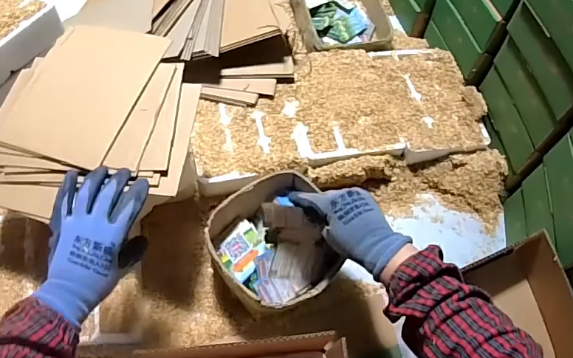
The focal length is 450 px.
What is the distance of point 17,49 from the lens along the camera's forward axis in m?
0.618

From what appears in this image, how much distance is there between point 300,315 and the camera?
685 mm

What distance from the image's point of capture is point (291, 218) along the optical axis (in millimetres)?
635

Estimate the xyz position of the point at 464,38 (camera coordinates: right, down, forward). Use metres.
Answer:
(0.355, -0.283, 0.814)

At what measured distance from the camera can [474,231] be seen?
796 millimetres

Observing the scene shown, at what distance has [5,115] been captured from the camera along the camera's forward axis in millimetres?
572

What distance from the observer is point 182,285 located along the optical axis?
2.305 ft

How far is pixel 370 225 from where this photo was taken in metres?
0.537

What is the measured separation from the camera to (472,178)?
2.624 feet

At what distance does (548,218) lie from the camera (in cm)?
64.1

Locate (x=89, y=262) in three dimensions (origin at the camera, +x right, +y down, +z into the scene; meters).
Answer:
(-0.203, 0.083, 0.431)

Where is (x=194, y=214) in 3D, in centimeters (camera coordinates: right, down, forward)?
(-15.5, 5.9, 75.2)
